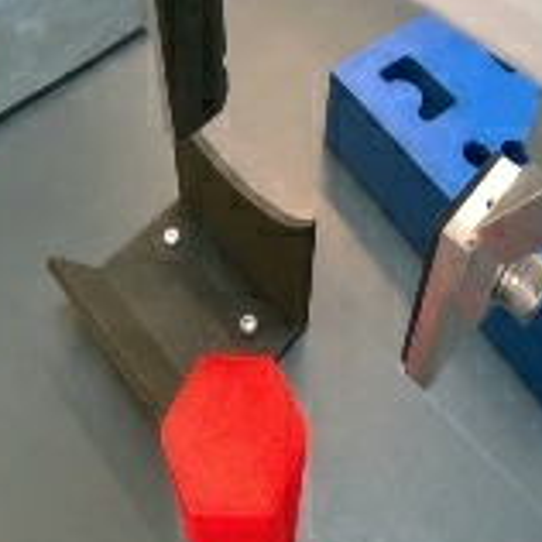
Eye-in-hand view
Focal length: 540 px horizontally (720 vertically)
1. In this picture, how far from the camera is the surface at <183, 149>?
0.352m
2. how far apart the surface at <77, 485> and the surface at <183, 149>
0.168m
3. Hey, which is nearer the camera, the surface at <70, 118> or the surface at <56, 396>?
the surface at <56, 396>
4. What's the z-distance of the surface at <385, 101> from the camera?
0.374m
